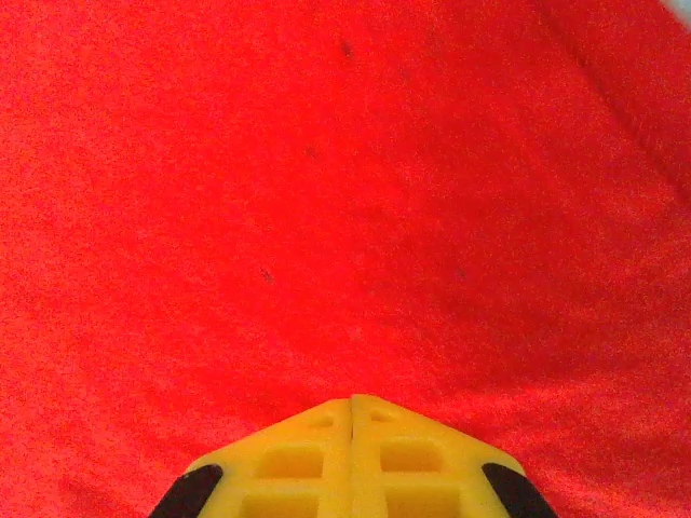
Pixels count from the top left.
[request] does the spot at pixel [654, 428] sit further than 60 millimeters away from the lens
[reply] Yes
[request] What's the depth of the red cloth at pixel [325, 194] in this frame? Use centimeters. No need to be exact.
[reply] 12 centimeters from the camera.
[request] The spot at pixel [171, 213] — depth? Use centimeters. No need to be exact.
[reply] Looks like 14 centimeters.
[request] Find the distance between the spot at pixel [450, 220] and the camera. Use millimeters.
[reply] I'd estimate 106 millimeters.
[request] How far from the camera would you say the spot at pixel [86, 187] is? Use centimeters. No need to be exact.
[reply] The camera is 16 centimeters from the spot at pixel [86, 187].
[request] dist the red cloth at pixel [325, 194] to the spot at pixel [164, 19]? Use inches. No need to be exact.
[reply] Around 3 inches, point to point.
